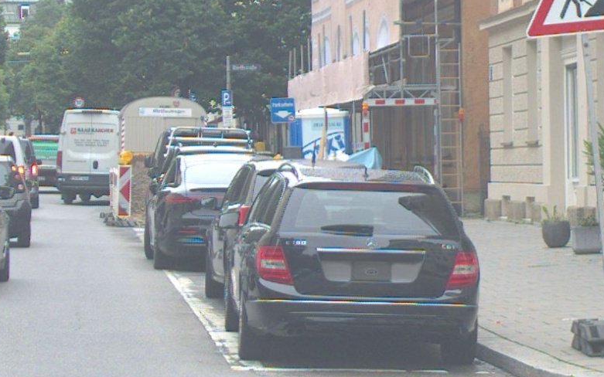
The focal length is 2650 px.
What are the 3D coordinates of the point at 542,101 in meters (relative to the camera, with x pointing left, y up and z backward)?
(-4.33, 1.56, -47.81)

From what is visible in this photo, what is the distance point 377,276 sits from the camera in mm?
18680

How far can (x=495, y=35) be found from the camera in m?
54.5

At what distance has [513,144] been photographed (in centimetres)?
5452

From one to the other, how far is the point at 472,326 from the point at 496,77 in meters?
35.7

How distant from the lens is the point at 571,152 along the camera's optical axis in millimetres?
45082

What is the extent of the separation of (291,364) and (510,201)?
31676mm

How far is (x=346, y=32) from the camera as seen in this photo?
71.7 metres

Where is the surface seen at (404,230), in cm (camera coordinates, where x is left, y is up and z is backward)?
(-72, -30, -1884)

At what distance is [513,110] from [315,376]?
3636 centimetres

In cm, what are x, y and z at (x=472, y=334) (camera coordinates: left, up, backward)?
(-121, -104, -1888)

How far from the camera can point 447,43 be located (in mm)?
56140

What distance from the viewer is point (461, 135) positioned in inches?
2128

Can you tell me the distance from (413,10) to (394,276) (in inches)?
1473

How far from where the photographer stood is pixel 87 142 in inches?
2904

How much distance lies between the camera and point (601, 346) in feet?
63.0
